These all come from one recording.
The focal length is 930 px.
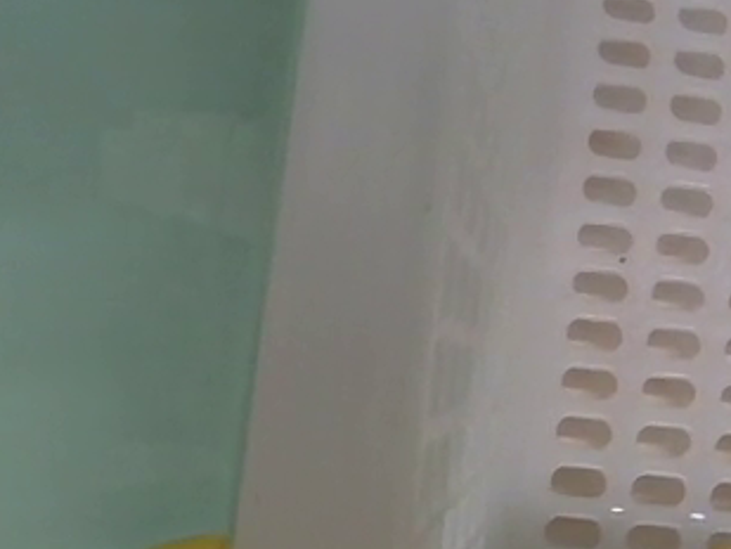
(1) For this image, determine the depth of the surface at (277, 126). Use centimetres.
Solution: 18
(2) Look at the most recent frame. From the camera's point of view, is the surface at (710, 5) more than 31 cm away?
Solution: No
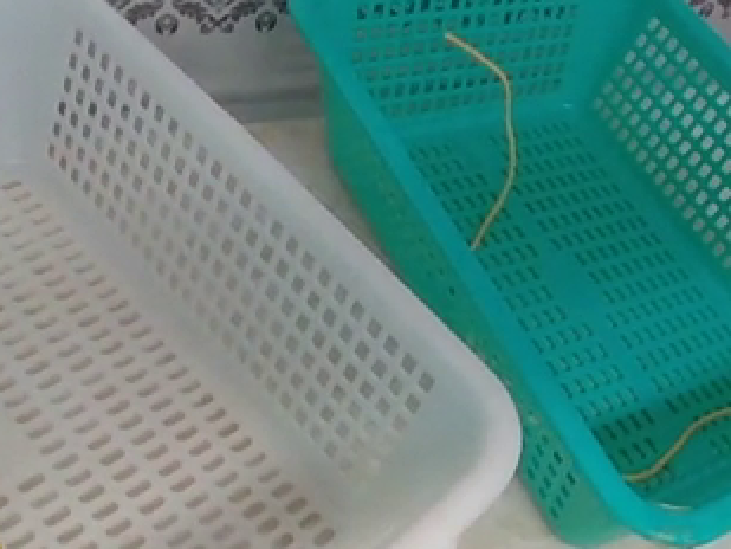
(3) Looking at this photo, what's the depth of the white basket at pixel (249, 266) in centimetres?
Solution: 42
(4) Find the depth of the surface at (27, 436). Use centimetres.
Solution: 42
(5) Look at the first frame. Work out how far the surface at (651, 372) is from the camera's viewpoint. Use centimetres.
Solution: 17
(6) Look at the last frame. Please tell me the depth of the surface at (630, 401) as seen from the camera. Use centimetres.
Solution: 49
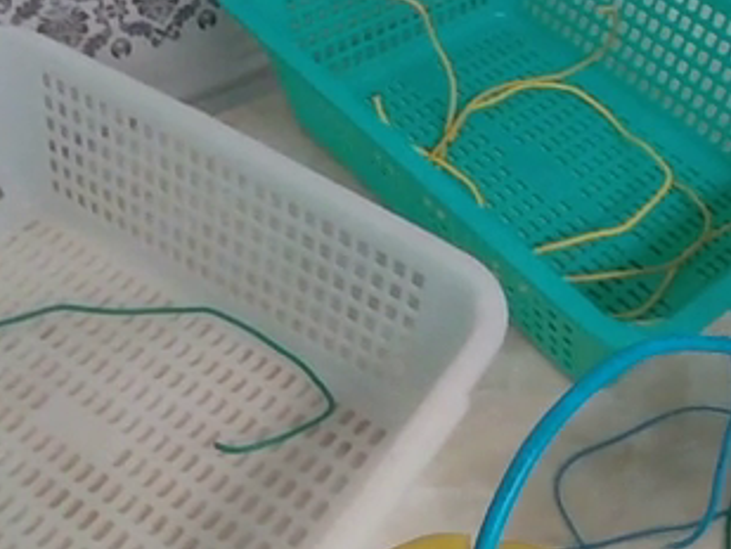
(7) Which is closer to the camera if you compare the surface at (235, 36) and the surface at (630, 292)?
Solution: surface at (630, 292)
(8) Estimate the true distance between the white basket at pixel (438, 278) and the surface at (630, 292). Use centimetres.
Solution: 16
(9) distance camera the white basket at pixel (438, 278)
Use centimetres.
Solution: 42
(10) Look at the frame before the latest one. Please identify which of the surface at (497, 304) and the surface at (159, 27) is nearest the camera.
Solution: surface at (497, 304)
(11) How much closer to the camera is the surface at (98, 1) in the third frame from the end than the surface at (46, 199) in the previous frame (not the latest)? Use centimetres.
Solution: 31
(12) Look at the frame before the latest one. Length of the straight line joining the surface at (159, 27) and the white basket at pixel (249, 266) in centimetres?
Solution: 20
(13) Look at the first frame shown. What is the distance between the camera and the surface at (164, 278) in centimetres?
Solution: 18
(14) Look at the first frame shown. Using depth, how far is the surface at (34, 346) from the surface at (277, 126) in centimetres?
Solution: 6
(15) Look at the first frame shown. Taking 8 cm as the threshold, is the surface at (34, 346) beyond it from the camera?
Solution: Yes
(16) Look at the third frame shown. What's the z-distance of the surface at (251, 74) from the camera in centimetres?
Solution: 68
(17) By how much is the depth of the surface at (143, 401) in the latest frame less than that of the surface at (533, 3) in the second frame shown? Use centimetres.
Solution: 9
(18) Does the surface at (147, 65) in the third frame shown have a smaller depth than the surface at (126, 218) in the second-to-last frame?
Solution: No
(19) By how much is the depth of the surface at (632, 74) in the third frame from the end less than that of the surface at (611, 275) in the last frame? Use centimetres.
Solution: 36
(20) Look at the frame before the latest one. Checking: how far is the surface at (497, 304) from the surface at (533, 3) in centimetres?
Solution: 27
